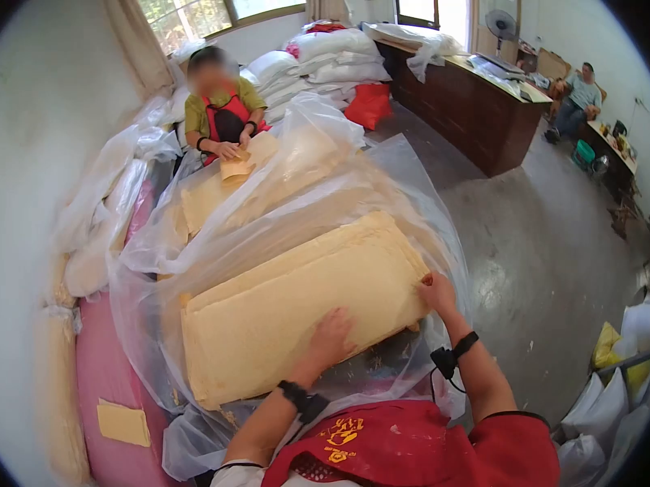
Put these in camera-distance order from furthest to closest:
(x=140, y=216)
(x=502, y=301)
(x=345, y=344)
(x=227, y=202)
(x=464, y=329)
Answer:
(x=502, y=301), (x=140, y=216), (x=227, y=202), (x=345, y=344), (x=464, y=329)

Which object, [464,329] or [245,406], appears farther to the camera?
[245,406]

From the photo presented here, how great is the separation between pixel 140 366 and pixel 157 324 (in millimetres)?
163

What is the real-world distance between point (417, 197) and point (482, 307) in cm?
73.6

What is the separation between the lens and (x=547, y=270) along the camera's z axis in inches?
42.14

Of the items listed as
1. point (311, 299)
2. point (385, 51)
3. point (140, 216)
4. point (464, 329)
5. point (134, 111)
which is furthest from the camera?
point (385, 51)

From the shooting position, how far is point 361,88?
2.034m

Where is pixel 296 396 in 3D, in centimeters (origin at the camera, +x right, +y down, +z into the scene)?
(-5.2, 29.8, 41.4)

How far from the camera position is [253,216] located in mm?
877

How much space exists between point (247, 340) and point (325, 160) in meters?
0.712

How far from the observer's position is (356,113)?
5.833 ft

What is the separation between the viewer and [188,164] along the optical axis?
3.978ft

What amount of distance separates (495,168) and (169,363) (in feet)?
7.209

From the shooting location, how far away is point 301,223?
2.771 feet

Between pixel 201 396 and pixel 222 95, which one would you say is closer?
pixel 201 396

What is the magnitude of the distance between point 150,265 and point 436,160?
1929mm

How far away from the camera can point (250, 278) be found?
0.722 meters

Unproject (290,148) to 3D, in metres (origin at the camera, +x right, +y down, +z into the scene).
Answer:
(-0.133, -0.378, 0.929)

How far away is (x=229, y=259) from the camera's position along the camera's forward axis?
78.1 cm

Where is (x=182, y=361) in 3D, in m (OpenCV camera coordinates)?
(-0.446, 0.373, 0.627)

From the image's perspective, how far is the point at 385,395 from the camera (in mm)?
457

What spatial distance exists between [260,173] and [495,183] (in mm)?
1628

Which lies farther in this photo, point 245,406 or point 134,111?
point 134,111
